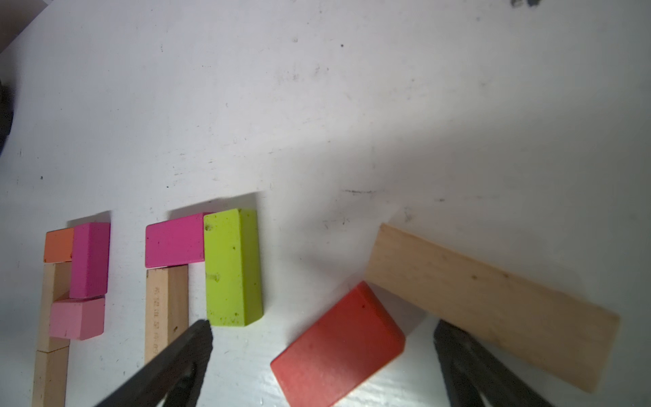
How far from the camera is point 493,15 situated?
0.334ft

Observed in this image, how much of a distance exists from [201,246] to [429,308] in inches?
5.07

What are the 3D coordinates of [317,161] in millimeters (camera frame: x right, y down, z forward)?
(-3, -21, 130)

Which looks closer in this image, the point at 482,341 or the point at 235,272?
the point at 482,341

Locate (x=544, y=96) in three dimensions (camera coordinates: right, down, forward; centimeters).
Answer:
(8.9, -3.9, 9.1)

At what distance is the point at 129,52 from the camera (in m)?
0.231

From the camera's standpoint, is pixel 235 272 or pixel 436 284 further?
pixel 235 272

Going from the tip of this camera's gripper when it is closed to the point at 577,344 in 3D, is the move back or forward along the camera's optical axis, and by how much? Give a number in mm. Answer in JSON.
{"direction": "back", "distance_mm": 24}

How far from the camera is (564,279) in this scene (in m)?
0.084

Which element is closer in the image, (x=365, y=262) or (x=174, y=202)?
(x=365, y=262)

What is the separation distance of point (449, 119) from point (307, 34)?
0.324 feet

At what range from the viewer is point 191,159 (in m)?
0.175

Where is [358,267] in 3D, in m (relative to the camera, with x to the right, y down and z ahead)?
(0.018, 0.031, 0.115)

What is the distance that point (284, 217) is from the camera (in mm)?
136

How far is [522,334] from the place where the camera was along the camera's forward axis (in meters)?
0.077

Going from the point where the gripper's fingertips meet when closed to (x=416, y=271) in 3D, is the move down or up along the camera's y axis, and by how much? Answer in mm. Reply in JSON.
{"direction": "up", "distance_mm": 24}

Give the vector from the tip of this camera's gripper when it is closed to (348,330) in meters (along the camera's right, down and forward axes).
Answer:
(0.010, 0.002, 0.004)

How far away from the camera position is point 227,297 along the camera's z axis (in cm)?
12.9

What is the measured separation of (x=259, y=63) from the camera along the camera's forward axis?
15.6 centimetres

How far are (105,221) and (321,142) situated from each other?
0.229 m

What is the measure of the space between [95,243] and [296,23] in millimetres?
237

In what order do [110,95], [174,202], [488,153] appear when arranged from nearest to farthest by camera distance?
[488,153], [174,202], [110,95]

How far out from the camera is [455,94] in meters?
0.105

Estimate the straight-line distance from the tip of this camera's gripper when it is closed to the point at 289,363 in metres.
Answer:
0.031

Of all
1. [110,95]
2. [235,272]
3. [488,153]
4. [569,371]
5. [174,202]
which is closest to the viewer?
[569,371]

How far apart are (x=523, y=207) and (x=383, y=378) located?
3.58 inches

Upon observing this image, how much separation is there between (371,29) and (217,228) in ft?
0.450
